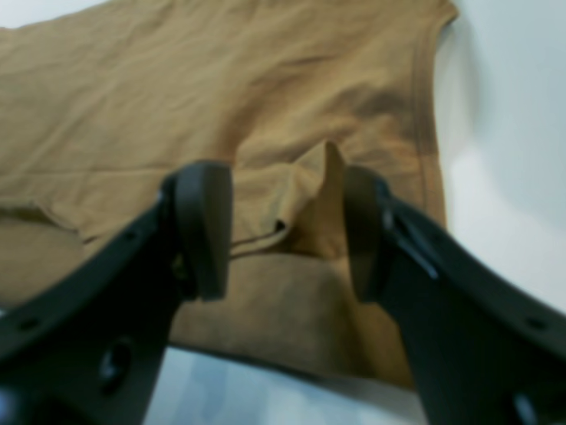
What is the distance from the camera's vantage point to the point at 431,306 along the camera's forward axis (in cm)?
7.1

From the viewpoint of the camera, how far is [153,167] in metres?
0.227

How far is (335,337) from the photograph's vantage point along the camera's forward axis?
12.6cm

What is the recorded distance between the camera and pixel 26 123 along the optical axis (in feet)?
0.971

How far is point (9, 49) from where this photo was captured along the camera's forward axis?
0.352 m

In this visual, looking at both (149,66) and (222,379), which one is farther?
(149,66)

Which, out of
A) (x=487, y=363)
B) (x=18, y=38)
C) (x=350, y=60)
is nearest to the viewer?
(x=487, y=363)

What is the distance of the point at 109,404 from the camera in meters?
0.066

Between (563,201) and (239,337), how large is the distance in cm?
16.2

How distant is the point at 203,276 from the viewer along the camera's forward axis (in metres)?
0.093

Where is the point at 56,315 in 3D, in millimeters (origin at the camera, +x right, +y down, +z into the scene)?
(-40, 18, 57)

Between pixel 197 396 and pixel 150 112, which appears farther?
pixel 150 112

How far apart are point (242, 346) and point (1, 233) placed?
8.94 inches

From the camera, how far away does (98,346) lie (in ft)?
0.207

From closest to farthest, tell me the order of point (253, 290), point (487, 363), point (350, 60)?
point (487, 363) → point (253, 290) → point (350, 60)

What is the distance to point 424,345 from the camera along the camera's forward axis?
0.076 metres

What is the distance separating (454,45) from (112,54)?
11.06 inches

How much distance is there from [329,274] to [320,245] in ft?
0.047

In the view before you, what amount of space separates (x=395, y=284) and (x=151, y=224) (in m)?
0.066

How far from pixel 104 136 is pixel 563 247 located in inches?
11.83

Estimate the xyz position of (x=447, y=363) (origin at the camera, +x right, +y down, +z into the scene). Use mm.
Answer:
(35, 32, 68)

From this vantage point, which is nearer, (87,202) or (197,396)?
(197,396)

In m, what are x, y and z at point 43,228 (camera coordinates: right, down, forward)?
(-0.176, 0.011, 0.238)
